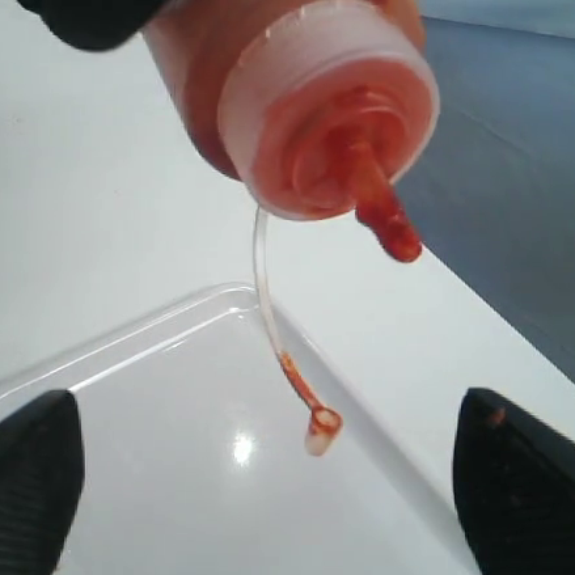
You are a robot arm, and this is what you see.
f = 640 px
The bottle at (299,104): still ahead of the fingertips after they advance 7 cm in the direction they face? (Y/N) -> N
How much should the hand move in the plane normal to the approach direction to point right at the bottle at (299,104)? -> right 0.7 cm, then up 6.3 cm
